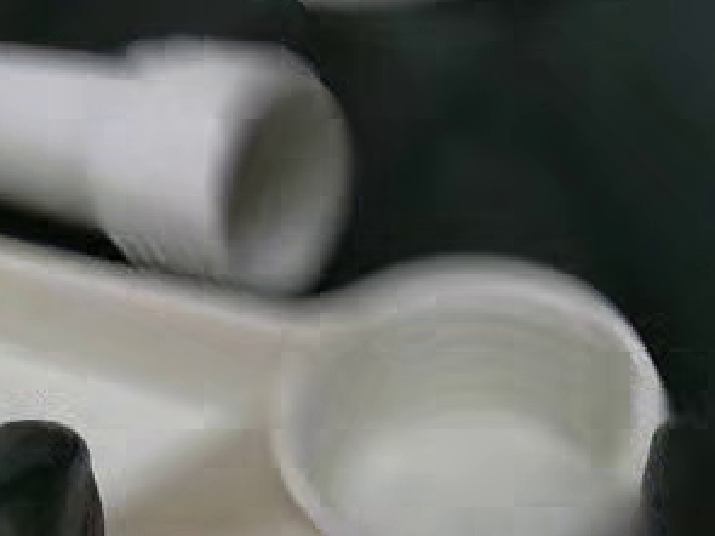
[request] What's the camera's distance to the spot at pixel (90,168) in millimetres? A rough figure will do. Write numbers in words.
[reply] Two hundred nine millimetres.
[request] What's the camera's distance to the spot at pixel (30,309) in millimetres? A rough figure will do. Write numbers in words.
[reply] One hundred ninety-six millimetres.
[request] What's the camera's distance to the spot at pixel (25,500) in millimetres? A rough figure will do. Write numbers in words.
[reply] Eighty millimetres.
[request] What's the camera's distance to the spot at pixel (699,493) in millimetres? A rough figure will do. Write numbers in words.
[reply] Ninety-two millimetres.
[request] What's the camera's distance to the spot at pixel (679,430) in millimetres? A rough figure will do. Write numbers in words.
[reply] Ninety-eight millimetres.
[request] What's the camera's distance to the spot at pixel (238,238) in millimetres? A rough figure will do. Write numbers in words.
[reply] One hundred ninety-nine millimetres.
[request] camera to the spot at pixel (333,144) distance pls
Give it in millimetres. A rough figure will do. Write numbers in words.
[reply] Two hundred ten millimetres.
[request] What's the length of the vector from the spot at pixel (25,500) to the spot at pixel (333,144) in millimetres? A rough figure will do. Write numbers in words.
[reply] One hundred thirty-nine millimetres.
